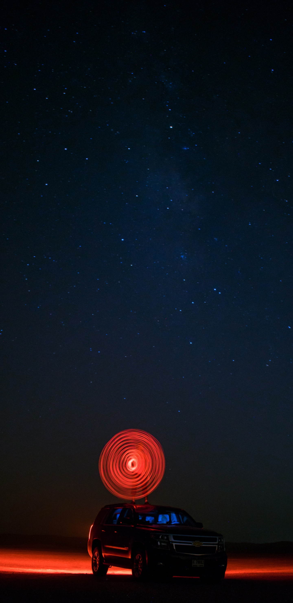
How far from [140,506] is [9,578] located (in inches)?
124

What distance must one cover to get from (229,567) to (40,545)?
3034 centimetres

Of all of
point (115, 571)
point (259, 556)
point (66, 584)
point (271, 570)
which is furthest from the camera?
point (259, 556)

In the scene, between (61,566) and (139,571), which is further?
(61,566)

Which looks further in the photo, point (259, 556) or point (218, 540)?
point (259, 556)

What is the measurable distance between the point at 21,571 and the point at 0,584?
157 inches

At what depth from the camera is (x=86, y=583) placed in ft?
34.0

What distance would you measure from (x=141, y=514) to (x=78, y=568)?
656 centimetres

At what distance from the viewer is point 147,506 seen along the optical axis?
40.3 ft

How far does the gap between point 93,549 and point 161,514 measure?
211 centimetres

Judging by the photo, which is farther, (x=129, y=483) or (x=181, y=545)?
(x=129, y=483)

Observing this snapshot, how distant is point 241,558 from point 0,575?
71.3ft

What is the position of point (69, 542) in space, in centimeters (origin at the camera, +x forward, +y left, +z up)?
(6431, 951, -2978)

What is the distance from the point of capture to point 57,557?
79.2 ft

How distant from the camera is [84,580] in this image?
431 inches

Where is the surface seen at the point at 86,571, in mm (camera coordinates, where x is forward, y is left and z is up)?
(14898, 1703, -7725)

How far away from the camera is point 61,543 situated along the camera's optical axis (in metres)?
60.4

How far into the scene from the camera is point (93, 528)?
13.0m

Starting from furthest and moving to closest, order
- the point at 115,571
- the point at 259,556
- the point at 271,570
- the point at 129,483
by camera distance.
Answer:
the point at 259,556 > the point at 129,483 > the point at 271,570 > the point at 115,571

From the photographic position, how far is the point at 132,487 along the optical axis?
24.2m

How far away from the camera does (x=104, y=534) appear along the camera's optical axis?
484 inches

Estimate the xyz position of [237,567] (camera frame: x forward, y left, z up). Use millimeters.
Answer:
(18922, -3325, -9663)

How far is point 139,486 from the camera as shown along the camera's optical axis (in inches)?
957
